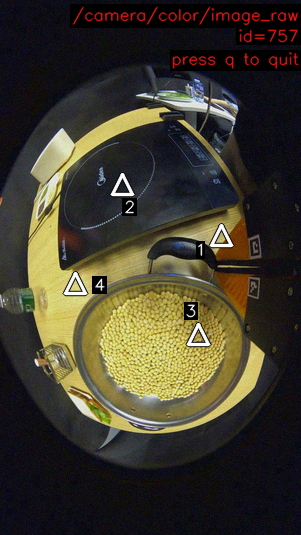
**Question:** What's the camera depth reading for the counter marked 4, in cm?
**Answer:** Maybe 20.7 centimetres.

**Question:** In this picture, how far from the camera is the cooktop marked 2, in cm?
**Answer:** 14.8 centimetres.

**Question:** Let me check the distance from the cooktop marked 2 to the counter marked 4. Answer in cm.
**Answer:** It comes to 19.2 centimetres.

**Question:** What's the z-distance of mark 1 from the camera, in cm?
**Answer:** 16.8 centimetres or so.

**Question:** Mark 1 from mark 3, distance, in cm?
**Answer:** It's about 15.0 centimetres.

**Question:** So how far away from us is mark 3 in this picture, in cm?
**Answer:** Its depth is about 16.0 centimetres.

